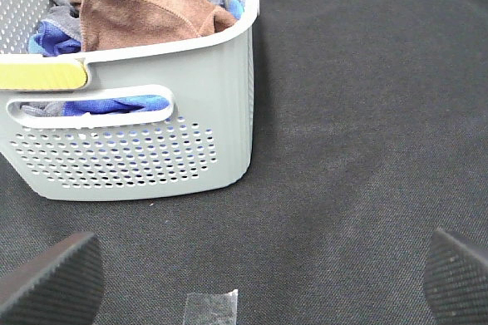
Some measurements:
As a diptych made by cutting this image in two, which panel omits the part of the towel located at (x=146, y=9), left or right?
Right
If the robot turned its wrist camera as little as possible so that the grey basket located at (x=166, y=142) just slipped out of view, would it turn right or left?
Right
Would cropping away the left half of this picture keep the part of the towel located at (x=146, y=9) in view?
No
